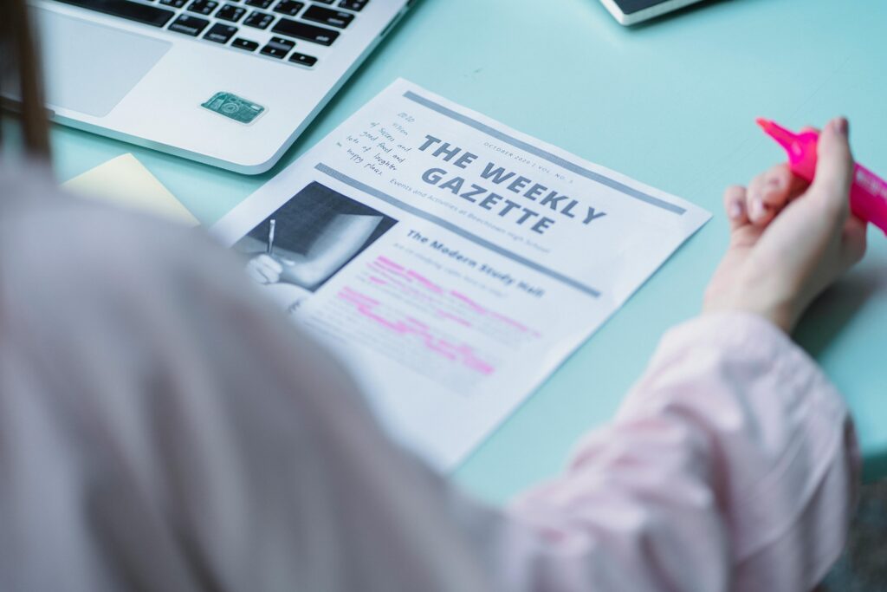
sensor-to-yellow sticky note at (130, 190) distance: 80.9 cm
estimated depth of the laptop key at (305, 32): 88.4 cm
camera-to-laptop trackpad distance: 88.3 cm
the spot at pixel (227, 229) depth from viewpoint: 78.9 cm
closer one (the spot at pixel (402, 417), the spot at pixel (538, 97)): The spot at pixel (402, 417)
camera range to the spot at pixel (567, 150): 82.4 cm
